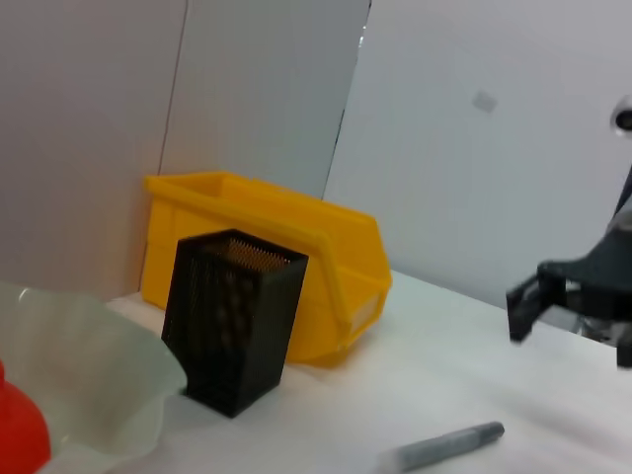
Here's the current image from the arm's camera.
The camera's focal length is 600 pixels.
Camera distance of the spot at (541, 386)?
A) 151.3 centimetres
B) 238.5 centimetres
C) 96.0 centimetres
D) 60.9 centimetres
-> D
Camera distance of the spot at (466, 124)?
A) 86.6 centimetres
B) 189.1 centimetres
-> A
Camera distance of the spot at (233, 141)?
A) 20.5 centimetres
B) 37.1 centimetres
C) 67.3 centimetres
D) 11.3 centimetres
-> C
